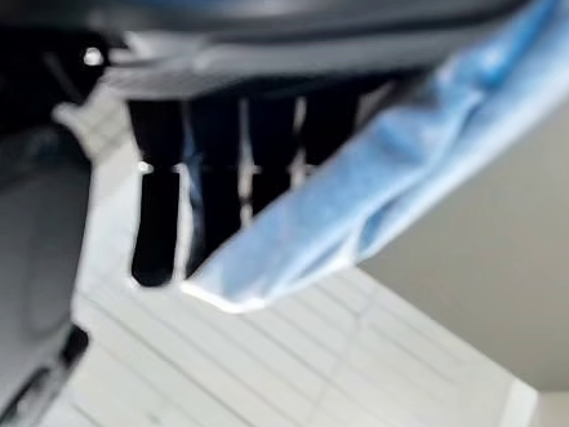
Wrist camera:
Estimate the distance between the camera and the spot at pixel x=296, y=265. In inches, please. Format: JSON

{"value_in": 3.5}

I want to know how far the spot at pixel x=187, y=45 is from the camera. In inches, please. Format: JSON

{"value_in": 2.4}

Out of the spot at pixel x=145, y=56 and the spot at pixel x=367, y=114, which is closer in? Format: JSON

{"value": "spot at pixel x=145, y=56"}

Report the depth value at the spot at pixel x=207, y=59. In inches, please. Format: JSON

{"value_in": 2.5}

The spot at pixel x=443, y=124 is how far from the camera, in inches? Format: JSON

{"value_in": 3.1}

